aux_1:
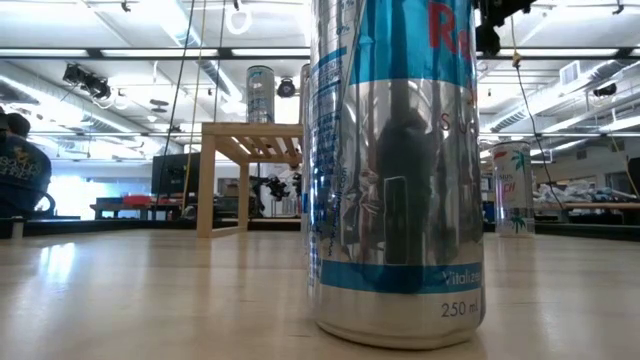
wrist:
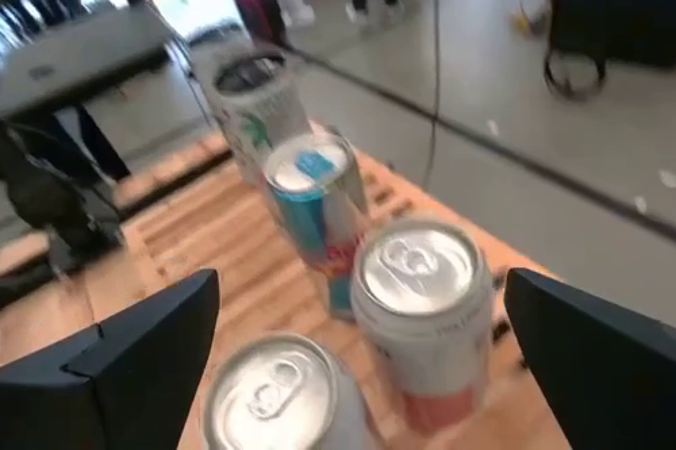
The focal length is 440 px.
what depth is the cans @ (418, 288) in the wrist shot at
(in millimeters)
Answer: I'd say 189 millimetres.
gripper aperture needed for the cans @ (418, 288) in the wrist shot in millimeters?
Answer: Looks like 57 millimetres.
